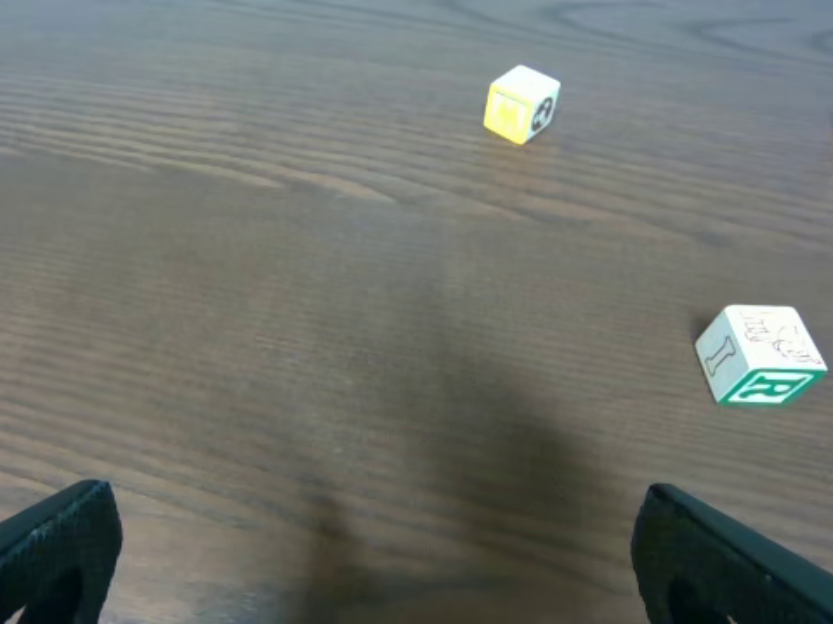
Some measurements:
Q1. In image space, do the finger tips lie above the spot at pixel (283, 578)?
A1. Yes.

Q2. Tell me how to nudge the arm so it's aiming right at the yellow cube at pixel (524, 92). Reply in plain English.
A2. It needs 88 millimeters right and 44 millimeters up.

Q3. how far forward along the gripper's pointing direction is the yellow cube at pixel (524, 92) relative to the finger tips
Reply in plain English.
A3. 275 millimeters or so.

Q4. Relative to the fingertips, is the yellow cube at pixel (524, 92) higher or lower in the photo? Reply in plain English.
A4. The yellow cube at pixel (524, 92) is higher in the photo.

